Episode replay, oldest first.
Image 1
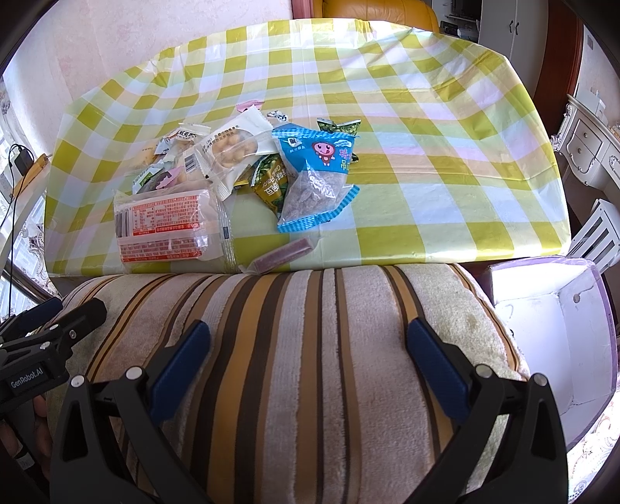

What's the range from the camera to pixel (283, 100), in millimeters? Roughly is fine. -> 372 millimetres
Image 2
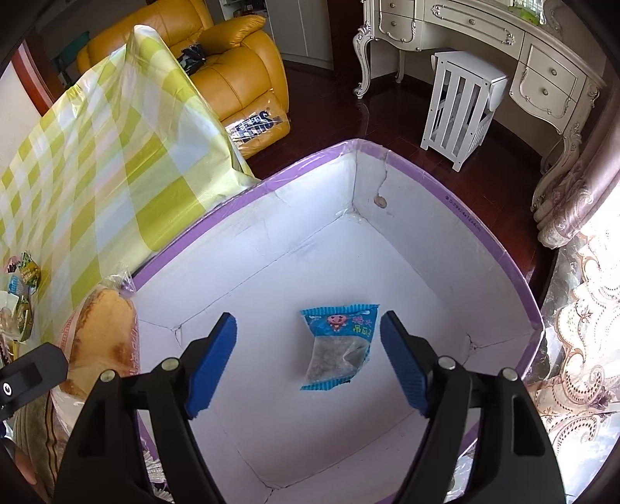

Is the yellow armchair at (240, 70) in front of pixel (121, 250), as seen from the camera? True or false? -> false
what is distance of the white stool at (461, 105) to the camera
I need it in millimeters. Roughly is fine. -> 635 millimetres
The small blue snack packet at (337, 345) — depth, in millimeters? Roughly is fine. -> 203 millimetres
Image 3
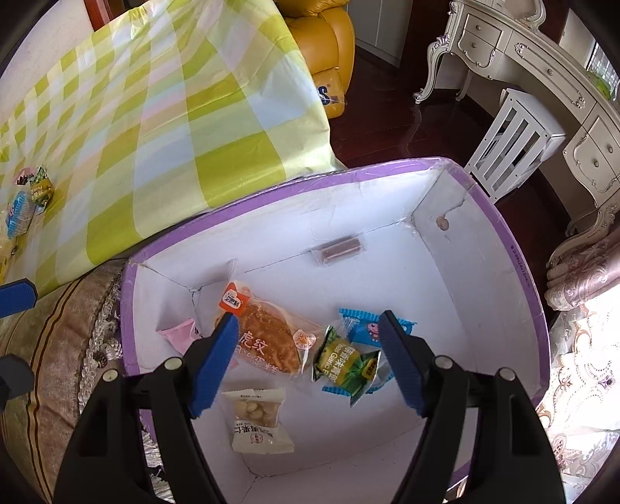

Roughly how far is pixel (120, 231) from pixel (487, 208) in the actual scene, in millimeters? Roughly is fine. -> 298 millimetres
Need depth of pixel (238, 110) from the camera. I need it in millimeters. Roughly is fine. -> 170 millimetres
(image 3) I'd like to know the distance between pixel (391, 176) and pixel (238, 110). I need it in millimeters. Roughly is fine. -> 141 millimetres
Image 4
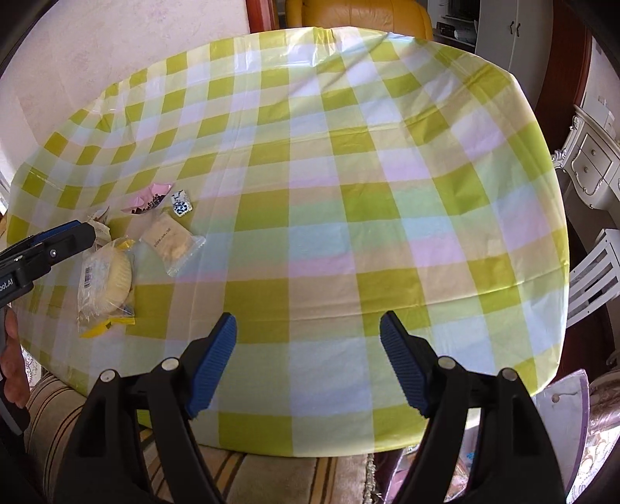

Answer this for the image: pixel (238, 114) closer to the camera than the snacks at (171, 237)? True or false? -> false
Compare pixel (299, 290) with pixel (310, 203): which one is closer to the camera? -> pixel (299, 290)
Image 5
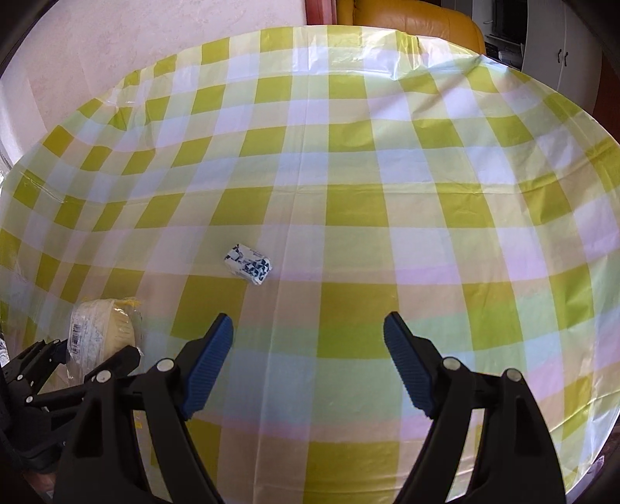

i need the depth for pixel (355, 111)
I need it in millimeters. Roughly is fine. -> 280 millimetres
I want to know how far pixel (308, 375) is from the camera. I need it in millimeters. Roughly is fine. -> 137 millimetres
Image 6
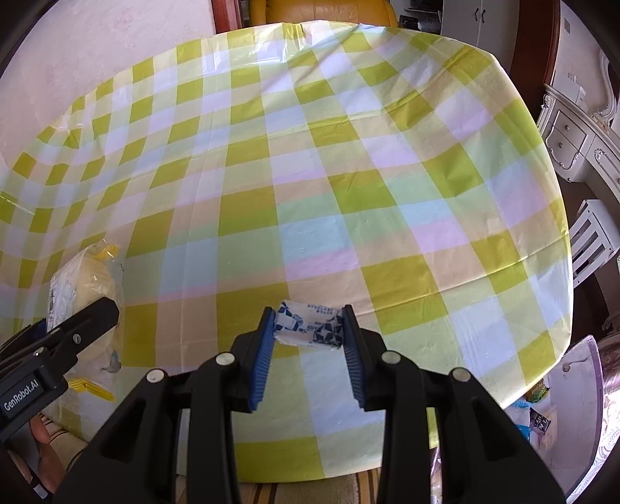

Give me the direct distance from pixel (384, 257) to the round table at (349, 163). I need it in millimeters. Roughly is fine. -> 122 millimetres
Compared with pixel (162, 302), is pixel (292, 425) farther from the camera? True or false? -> false
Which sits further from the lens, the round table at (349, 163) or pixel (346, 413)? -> the round table at (349, 163)
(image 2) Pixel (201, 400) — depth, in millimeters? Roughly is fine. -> 64 millimetres
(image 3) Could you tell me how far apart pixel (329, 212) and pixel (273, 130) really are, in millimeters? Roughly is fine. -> 89 millimetres
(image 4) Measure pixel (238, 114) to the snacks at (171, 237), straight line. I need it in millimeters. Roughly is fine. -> 278 millimetres
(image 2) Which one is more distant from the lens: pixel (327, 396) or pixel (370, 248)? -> pixel (370, 248)
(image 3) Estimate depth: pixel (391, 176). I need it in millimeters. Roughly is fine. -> 184 millimetres
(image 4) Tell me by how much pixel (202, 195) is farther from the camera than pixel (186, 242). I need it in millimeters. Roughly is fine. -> 54 millimetres
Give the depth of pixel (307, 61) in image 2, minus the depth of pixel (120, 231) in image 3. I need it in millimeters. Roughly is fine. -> 1377 millimetres
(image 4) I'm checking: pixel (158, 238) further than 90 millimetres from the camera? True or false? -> true
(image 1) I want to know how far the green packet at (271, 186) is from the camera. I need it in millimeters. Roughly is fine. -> 196 millimetres
